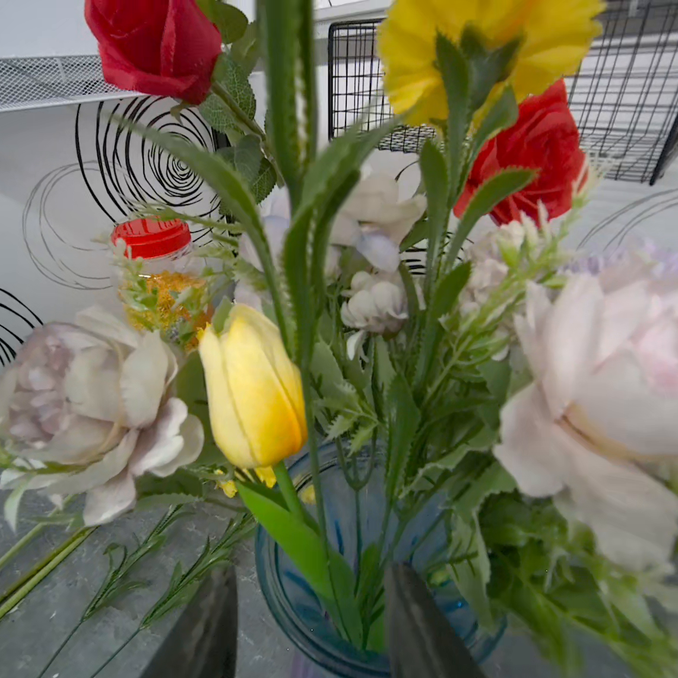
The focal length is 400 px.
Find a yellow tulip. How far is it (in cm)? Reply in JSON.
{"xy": [255, 387], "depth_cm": 11.0}
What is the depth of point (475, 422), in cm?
14.0
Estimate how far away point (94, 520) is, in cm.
12.2
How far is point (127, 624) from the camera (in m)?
0.346
